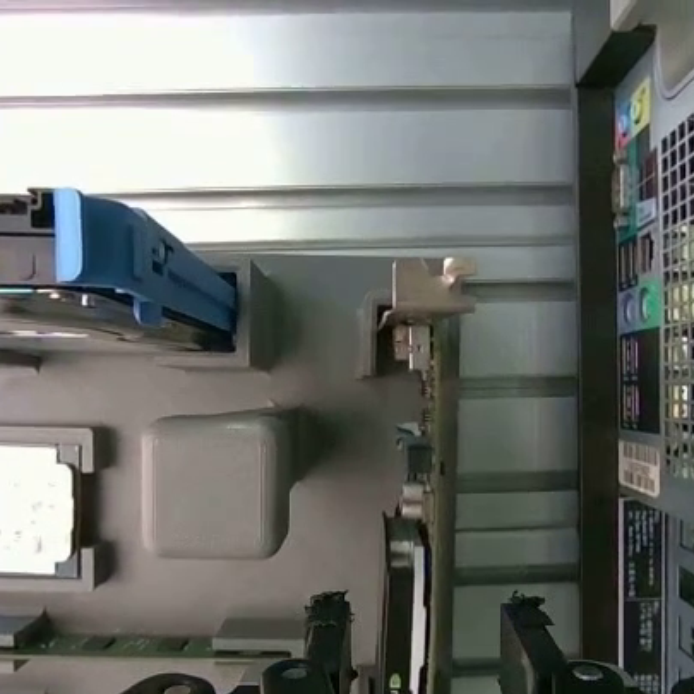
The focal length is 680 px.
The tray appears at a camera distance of 11 in.
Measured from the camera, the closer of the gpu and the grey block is the grey block.
